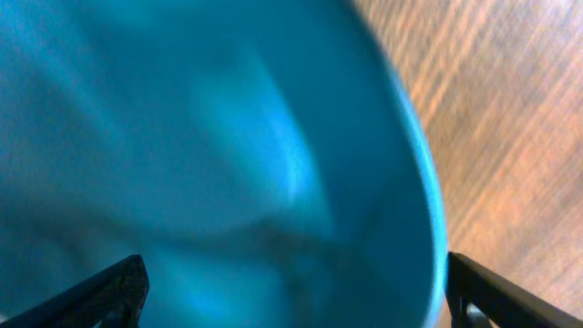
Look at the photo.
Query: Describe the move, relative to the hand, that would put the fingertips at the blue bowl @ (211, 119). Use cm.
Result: Your fingertips get to the blue bowl if you move the hand 2.7 cm to the left, 4.2 cm up and 2.9 cm forward.
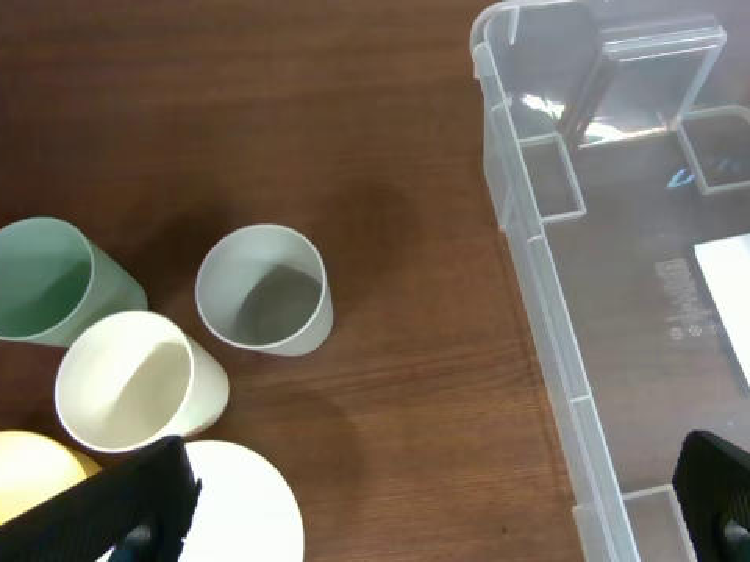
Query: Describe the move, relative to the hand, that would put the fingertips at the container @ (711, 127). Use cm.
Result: Your fingertips get to the container @ (711, 127) if you move the hand 23.4 cm to the right, 0.1 cm up and 38.0 cm forward.
